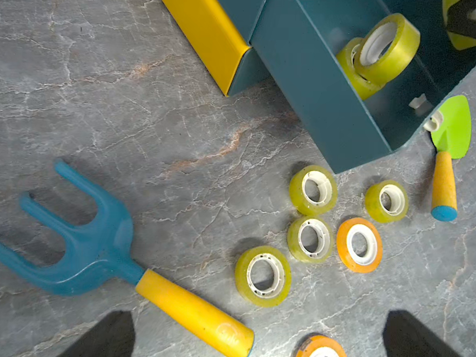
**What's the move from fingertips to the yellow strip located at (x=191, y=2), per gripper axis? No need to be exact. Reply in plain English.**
Move 2 inches left, 4 inches up and 9 inches forward.

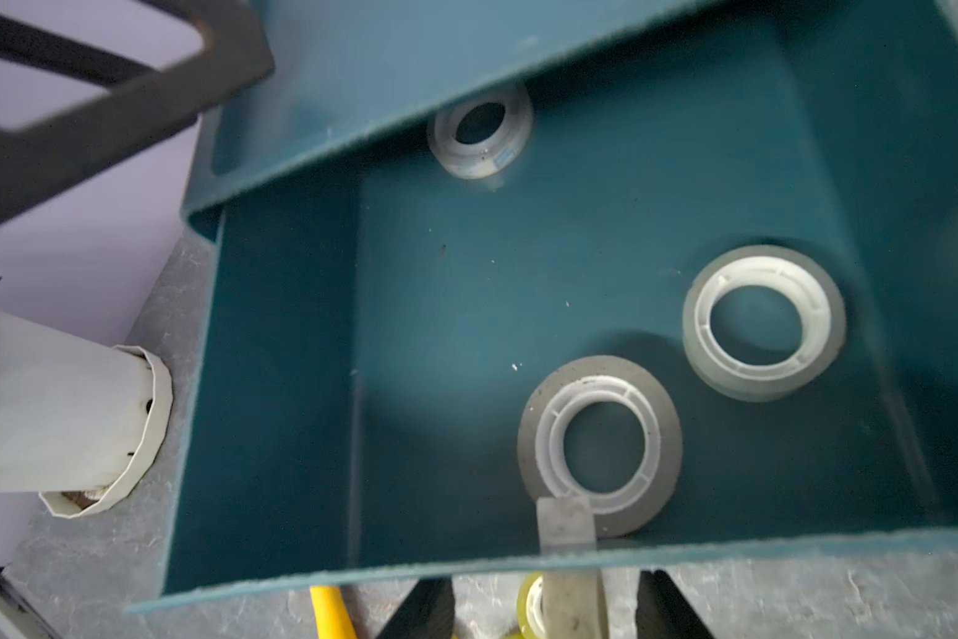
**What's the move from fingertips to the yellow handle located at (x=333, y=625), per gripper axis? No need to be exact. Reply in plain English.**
Move 6 inches left, 7 inches down and 5 inches forward.

